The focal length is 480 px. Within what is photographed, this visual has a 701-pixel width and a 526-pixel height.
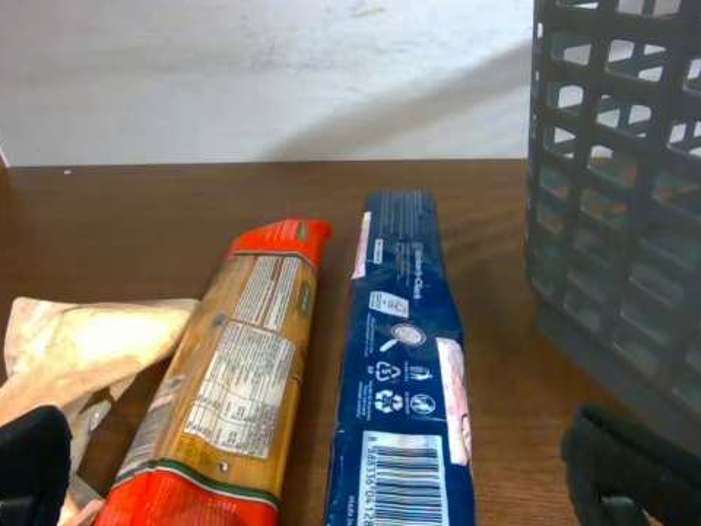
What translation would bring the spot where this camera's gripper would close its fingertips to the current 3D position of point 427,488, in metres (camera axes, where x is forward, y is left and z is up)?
(0.076, -0.032, -0.047)

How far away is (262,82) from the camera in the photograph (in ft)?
1.886

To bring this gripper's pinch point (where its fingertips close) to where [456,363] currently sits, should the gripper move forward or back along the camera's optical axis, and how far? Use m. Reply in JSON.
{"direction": "forward", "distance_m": 0.137}

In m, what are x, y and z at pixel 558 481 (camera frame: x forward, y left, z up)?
(0.250, -0.109, -0.114)

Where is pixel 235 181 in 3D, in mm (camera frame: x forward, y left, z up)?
(587, 143, 101)

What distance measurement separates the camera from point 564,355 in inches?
12.67

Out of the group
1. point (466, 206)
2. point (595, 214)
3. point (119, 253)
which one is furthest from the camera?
point (466, 206)

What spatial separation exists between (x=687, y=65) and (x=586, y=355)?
182 millimetres

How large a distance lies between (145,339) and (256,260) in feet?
0.314

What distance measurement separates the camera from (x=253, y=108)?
1.950 ft

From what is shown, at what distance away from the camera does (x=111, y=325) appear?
1.027 feet

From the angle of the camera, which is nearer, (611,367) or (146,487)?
(146,487)

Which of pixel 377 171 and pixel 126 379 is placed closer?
pixel 126 379

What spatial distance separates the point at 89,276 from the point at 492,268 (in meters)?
0.362

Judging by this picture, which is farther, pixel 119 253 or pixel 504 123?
pixel 504 123

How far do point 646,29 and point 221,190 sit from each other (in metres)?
0.467

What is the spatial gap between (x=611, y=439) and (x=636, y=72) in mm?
175

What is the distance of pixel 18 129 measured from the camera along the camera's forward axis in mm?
642

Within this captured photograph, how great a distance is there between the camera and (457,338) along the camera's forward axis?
0.247 m

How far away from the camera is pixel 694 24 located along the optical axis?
0.165 metres

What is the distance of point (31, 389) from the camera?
26.3 centimetres

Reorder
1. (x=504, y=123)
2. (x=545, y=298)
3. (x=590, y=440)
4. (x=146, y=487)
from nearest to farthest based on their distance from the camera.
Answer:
1. (x=590, y=440)
2. (x=146, y=487)
3. (x=545, y=298)
4. (x=504, y=123)

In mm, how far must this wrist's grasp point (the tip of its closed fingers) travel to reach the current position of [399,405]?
112

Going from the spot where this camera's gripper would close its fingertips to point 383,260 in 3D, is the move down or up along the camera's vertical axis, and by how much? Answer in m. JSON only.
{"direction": "up", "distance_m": 0.035}

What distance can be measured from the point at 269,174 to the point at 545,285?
1.289ft

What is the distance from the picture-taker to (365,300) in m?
0.258

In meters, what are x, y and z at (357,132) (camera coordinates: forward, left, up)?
(0.598, -0.008, 0.164)
